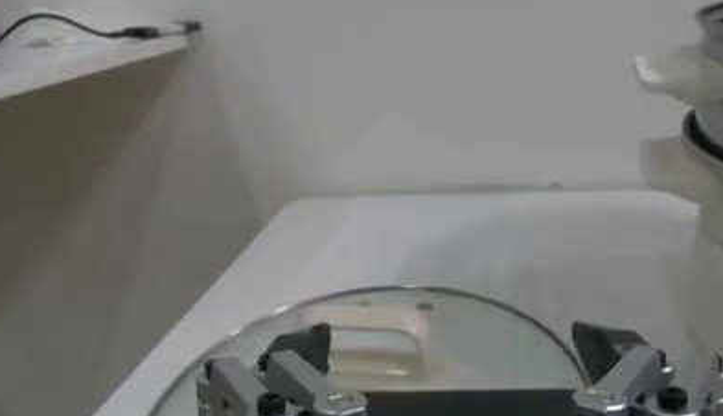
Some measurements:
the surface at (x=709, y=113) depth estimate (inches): 13.0
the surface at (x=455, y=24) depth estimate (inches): 25.9
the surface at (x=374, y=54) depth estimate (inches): 27.3
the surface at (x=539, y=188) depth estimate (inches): 27.8
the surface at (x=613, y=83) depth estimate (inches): 25.1
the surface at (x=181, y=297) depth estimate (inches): 35.2
